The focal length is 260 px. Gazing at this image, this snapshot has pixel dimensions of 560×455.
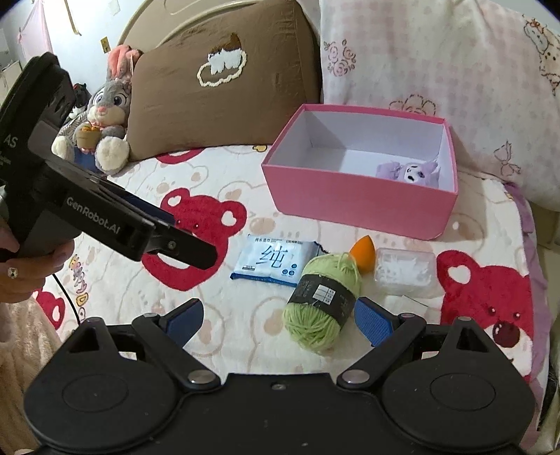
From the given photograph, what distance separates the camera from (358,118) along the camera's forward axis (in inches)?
15.53

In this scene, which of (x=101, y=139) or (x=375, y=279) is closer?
(x=375, y=279)

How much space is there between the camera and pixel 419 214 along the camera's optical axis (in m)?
0.29

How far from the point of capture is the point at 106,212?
10.6 centimetres

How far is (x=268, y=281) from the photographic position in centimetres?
34.2

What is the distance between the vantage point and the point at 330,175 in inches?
11.76

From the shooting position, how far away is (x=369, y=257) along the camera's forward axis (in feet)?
0.99

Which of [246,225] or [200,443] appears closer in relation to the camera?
[200,443]

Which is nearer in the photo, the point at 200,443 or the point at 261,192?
the point at 200,443

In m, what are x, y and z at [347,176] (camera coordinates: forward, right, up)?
(0.289, 0.080, 0.075)

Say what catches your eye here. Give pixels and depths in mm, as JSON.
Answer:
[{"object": "grey rabbit toy", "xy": [105, 112], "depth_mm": 575}]

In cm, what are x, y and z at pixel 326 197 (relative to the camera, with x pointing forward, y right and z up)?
(33.5, 6.2, 5.7)

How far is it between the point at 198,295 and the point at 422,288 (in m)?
0.29

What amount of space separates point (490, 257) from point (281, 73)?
0.45 meters

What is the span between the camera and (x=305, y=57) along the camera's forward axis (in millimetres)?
382

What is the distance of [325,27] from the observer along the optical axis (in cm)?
32.3

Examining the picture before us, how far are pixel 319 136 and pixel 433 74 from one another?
9.65 inches

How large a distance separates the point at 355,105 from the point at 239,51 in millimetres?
240
